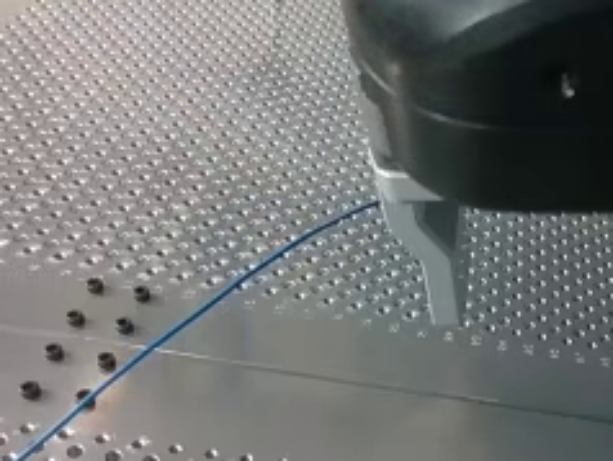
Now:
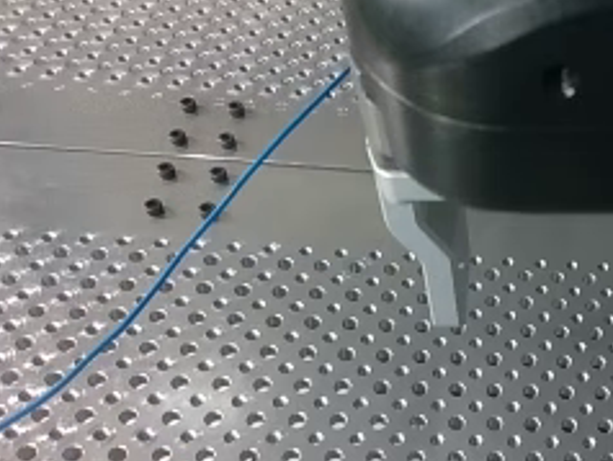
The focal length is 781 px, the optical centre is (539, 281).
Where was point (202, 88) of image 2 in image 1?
[113, 269]
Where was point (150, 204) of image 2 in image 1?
[26, 387]
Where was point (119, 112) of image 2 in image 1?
[23, 286]
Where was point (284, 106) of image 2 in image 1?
[192, 295]
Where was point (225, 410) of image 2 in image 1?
out of view
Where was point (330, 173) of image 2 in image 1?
[222, 368]
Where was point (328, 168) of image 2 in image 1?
[221, 362]
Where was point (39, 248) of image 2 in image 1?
out of view
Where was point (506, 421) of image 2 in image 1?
out of view
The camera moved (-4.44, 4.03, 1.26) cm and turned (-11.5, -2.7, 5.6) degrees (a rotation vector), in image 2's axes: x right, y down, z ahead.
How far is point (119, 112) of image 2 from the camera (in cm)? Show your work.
Match in image 1: (23, 286)
Lens distortion: small
With the camera's turn undone = (23, 286) rotated by (11.5, 2.7, -5.6) degrees = (64, 178)
Disparity in y = 178 - 112 = 66 px
Pixels from centre = 178 - 281 = -103 px
Depth = (focal length * move down - pixels from centre * move ahead) / disparity = (781 * 4.03 - (-103) * 1.26) / 66 = (3147.43 - (-129.78)) / 66 = 3277.21 / 66 = 49.7 cm
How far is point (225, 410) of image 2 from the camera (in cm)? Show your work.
Match in image 1: out of view, so can't triangulate
Estimated depth: about 39.4 cm
